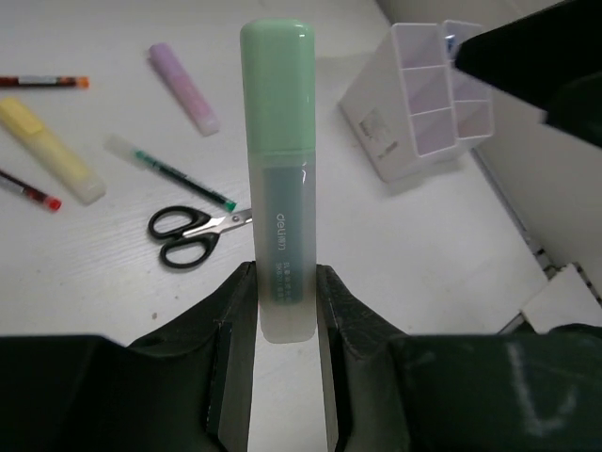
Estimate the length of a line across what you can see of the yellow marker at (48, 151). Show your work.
True size ≈ 2.6 cm
Edge pixels: (40, 160), (60, 139)
Size in pixels = √((60 - 40)² + (160 - 139)²) = 29 px
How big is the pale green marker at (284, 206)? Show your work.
True size ≈ 12.0 cm
Edge pixels: (276, 18), (290, 341)
Size in pixels = √((290 - 276)² + (341 - 18)²) = 323 px
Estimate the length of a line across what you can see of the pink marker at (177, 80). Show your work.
True size ≈ 11.9 cm
Edge pixels: (154, 45), (213, 132)
Size in pixels = √((213 - 154)² + (132 - 45)²) = 105 px
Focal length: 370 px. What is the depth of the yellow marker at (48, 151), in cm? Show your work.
Depth = focal length × true size / size in pixels = 370 × 2.6 / 29 = 33.2 cm
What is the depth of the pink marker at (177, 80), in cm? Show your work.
Depth = focal length × true size / size in pixels = 370 × 11.9 / 105 = 41.9 cm
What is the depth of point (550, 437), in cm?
2.9
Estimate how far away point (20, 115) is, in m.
0.325
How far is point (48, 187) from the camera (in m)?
0.326
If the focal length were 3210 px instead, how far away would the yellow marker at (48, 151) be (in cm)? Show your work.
Depth = focal length × true size / size in pixels = 3210 × 2.6 / 29 = 287.8 cm
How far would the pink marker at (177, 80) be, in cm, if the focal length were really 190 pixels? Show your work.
Depth = focal length × true size / size in pixels = 190 × 11.9 / 105 = 21.5 cm
